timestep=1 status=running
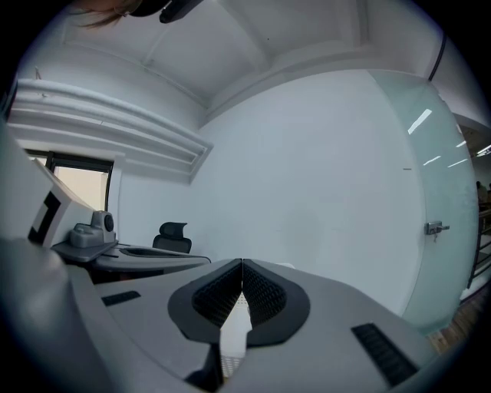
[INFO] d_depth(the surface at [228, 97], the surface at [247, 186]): 0.4 m
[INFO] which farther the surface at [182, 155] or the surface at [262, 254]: the surface at [182, 155]
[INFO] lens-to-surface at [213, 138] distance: 1.4 m
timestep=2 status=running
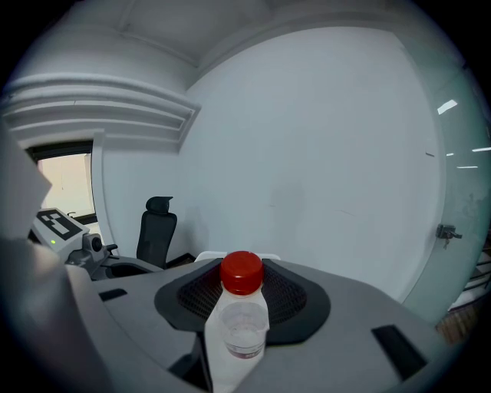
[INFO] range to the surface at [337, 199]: 0.5 m
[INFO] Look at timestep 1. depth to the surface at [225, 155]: 1.2 m
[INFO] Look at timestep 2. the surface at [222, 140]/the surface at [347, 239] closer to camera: the surface at [347, 239]
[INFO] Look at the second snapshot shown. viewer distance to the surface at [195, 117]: 1.1 m
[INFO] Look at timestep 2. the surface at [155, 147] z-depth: 1.1 m
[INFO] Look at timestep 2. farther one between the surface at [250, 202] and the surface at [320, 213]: the surface at [250, 202]
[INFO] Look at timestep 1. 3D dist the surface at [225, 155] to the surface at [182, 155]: 0.7 m
